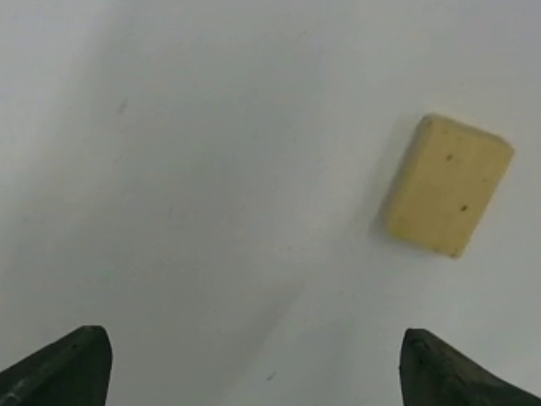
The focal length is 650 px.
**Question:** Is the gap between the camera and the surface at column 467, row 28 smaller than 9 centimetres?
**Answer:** No

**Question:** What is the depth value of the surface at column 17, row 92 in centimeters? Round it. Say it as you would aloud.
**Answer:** Eighteen centimetres

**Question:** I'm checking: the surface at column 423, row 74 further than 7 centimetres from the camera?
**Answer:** Yes

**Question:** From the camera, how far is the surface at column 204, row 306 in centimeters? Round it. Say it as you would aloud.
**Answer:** Twenty centimetres

